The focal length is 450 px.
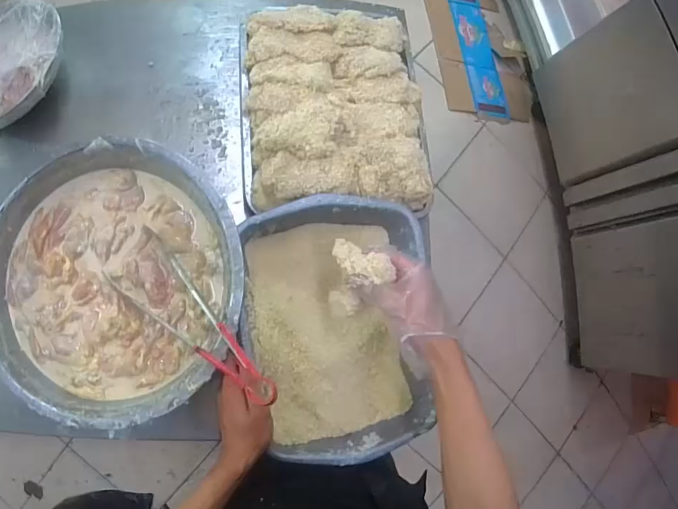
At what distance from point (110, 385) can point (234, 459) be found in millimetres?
206

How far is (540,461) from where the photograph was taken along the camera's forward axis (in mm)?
1571

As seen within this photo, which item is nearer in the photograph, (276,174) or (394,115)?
(276,174)

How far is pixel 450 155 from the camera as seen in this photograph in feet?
5.444

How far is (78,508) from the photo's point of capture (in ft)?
3.562

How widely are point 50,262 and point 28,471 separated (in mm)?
1165

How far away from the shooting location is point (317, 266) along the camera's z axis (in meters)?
0.641

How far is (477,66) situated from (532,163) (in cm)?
48.0

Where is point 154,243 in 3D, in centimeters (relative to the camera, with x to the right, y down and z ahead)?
(-24.3, -2.0, 55.7)

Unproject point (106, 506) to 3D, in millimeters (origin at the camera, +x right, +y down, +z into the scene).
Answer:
(-742, 802, 1123)

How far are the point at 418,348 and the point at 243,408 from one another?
0.698 feet

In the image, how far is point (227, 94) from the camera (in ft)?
2.243

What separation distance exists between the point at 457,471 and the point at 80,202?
59.0cm

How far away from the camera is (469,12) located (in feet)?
6.006

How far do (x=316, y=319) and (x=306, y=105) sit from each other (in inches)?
11.92

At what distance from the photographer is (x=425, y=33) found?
173.3 centimetres

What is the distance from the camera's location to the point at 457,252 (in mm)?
1599

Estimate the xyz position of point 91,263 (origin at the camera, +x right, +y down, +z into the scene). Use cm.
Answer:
(-33.5, 0.4, 53.9)

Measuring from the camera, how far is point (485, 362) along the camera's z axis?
152.4 centimetres
